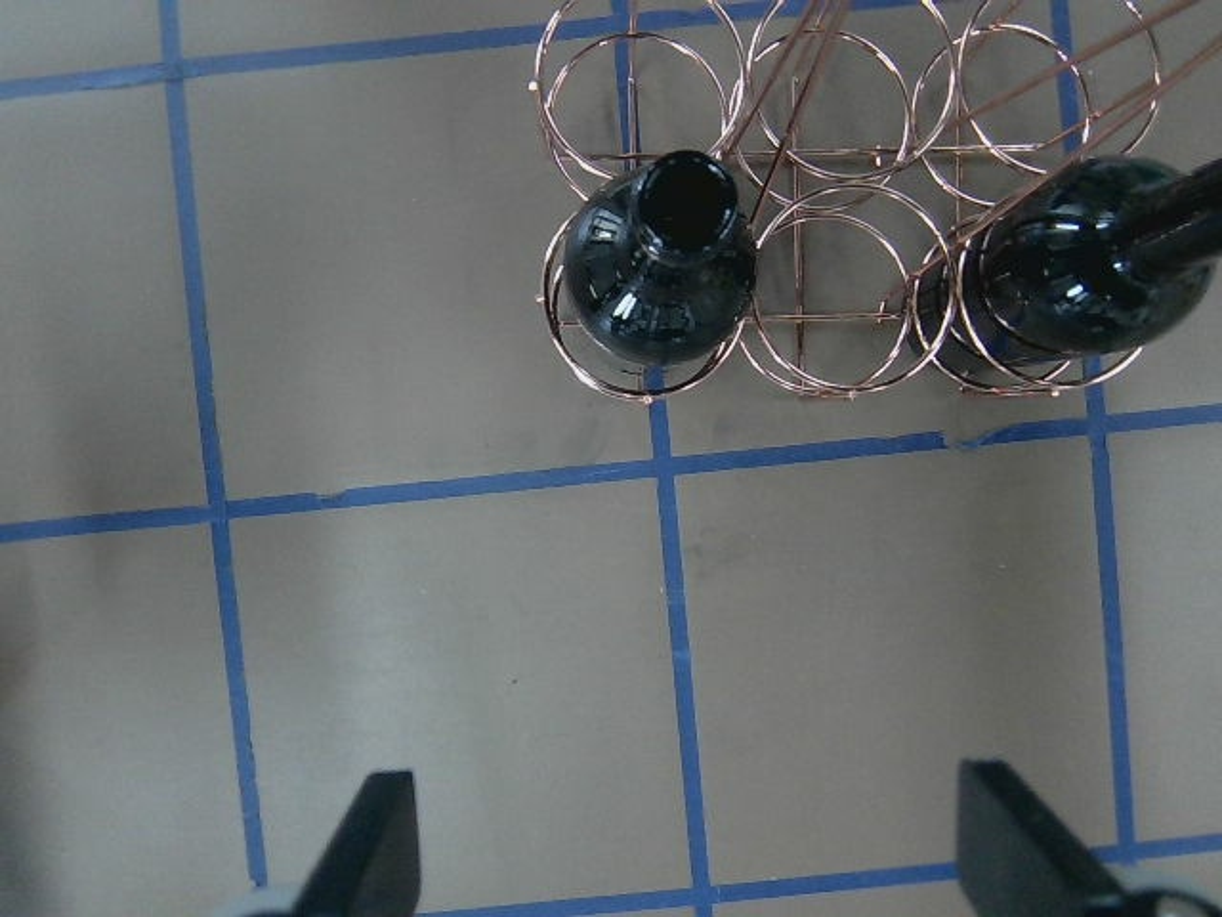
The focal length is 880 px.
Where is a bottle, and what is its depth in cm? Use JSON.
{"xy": [1096, 266], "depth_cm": 30.2}
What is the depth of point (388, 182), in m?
0.471
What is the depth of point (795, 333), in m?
0.475
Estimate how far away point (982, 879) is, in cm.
13.6
